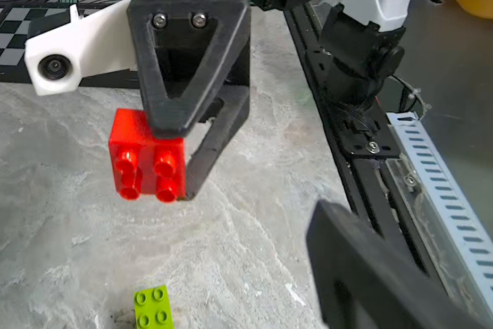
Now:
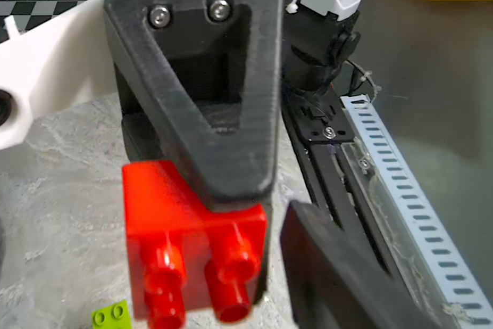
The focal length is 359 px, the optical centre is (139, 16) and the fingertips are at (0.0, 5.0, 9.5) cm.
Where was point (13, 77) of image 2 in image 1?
[70, 48]
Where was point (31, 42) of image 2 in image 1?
[82, 26]
